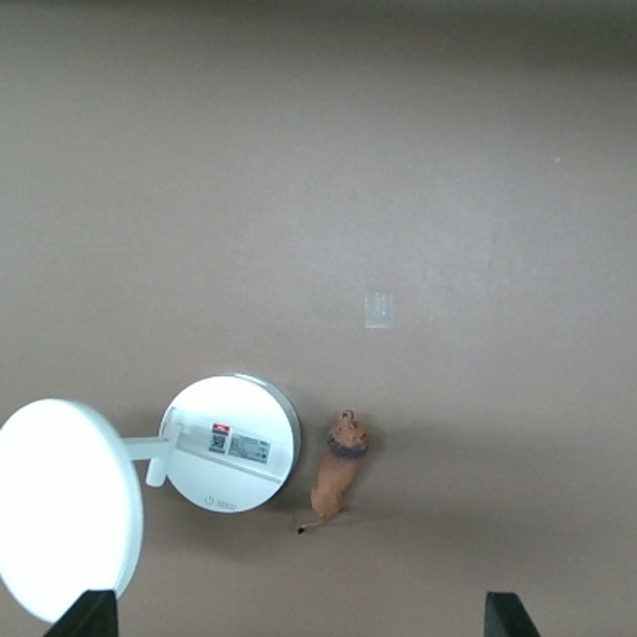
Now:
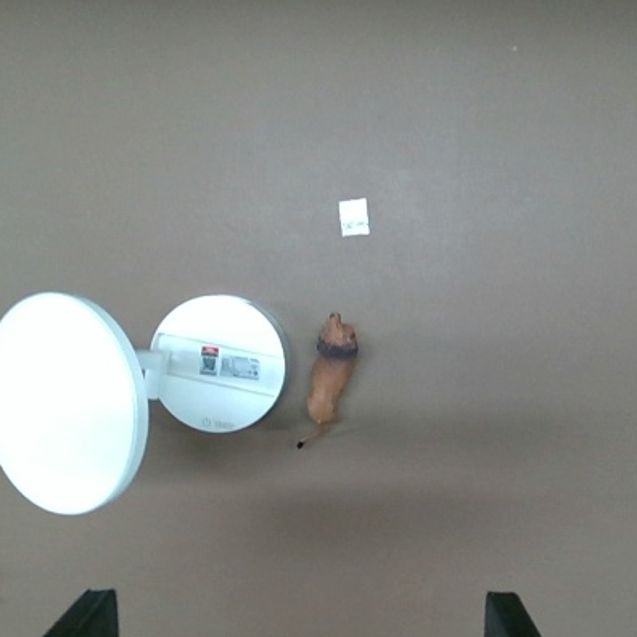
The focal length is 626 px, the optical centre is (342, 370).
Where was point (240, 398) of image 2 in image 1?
[246, 480]
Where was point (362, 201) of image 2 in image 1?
[389, 295]
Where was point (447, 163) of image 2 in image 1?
[478, 266]
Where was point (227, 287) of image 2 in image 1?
[245, 364]
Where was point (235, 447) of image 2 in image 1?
[236, 525]
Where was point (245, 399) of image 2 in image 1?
[250, 482]
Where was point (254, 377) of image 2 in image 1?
[262, 460]
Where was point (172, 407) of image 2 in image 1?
[178, 483]
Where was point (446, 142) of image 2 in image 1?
[479, 245]
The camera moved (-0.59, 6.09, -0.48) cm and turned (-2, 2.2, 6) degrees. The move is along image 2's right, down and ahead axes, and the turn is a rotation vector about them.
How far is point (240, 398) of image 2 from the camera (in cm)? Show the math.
Match in image 1: (246, 480)
Lens distortion: small
Without the rotation = (246, 480) rotated by (2, -2.2, -6) degrees = (233, 469)
Disparity in y = 469 - 398 = 71 px
Pixels from centre = 469 - 370 = 99 px
Depth = (focal length · move down - pixels from centre · move ahead) / disparity = (626 · 6.09 - 99 · (-0.48)) / 71 = (3812.34 - (-47.52)) / 71 = 3859.86 / 71 = 54.4 cm
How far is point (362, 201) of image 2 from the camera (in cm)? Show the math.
Match in image 1: (389, 295)
Lens distortion: small
Without the rotation = (389, 295) rotated by (2, -2.2, -6) degrees = (356, 270)
Disparity in y = 270 - 201 = 69 px
Pixels from centre = 270 - 370 = -100 px
Depth = (focal length · move down - pixels from centre · move ahead) / disparity = (626 · 6.09 - (-100) · (-0.48)) / 69 = (3812.34 - 48) / 69 = 3764.34 / 69 = 54.6 cm
